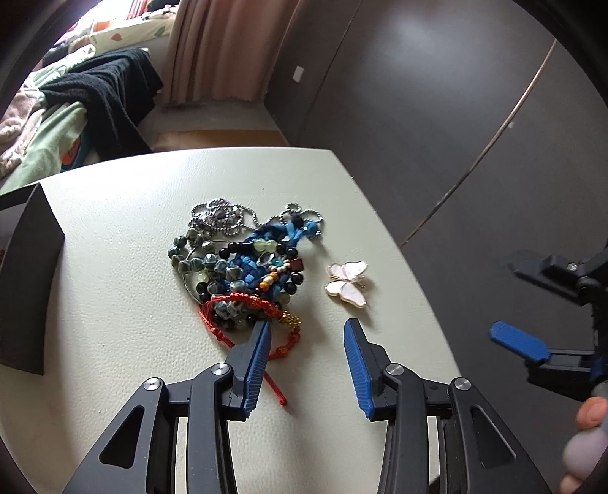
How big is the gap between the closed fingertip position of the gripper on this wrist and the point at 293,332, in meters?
0.01

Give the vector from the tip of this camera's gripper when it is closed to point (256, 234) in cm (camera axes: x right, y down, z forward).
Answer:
(-3.4, -5.6, 3.0)

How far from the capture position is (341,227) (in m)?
0.20

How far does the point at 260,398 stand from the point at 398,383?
3.05 inches

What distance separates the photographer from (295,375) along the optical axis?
0.12 metres

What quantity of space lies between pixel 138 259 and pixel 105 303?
39 mm

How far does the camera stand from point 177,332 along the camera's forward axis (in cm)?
11.6

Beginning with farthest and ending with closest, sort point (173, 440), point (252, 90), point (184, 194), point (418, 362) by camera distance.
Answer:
point (252, 90)
point (184, 194)
point (418, 362)
point (173, 440)

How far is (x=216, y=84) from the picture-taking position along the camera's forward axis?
3.351 ft

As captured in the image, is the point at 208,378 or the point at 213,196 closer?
the point at 208,378

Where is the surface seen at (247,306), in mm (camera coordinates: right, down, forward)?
(-30, 22, 118)

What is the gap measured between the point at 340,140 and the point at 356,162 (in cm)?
12.5

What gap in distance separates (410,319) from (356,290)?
53mm

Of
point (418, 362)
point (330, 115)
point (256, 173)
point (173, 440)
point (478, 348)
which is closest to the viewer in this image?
point (173, 440)

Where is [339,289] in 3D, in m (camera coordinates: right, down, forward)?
(0.024, 0.018, 0.163)

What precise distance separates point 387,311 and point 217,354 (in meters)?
0.12

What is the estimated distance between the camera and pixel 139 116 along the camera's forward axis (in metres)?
0.64

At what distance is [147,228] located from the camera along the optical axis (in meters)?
0.14

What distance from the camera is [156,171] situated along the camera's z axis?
6.84 inches

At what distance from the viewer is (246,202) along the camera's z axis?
0.19 meters

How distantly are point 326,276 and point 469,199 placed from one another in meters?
0.43

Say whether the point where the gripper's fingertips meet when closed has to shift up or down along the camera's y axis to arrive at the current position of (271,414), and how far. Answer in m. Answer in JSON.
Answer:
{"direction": "down", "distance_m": 0.046}

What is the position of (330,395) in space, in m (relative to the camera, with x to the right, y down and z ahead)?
(0.015, 0.078, 0.123)

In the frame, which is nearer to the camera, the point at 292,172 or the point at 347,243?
the point at 347,243

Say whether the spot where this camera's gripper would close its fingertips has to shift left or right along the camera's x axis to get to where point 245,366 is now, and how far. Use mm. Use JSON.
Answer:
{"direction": "left", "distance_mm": 21}

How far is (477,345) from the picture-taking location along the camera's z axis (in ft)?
1.35
